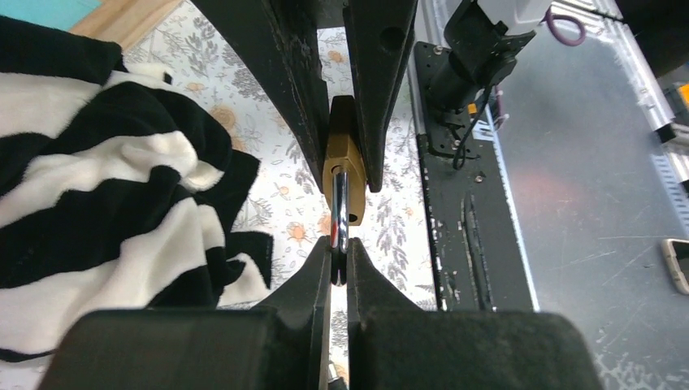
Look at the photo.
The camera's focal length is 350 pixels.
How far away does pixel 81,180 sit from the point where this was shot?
23.6 cm
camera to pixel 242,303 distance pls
31.5 cm
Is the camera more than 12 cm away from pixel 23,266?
yep
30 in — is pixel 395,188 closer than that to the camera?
yep
